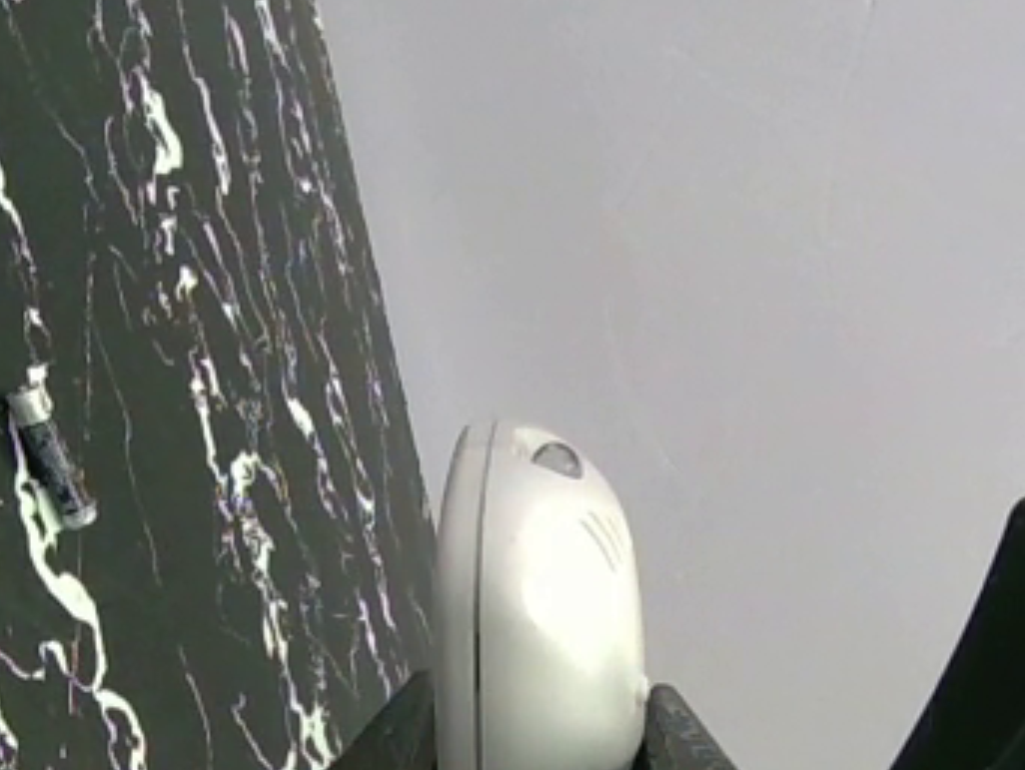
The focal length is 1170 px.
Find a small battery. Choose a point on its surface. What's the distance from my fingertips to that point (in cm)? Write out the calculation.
Where the fingertips would meet: pixel (540, 708), depth ≈ 14.9 cm
Small battery: pixel (28, 402), depth ≈ 33.4 cm
Forward = object depth - fingertip depth = 33.4 - 14.9 = 18.5 cm
Right of the fingertips ≈ -15.0 cm
Down from the fingertips ≈ -6.3 cm
Straight-line distance = √(forward² + right² + down²) = √(18.5² + (-15.0)² + (-6.3)²) = 24.6 cm
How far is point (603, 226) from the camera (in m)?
0.758
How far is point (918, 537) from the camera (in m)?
0.742
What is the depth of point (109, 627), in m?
0.360
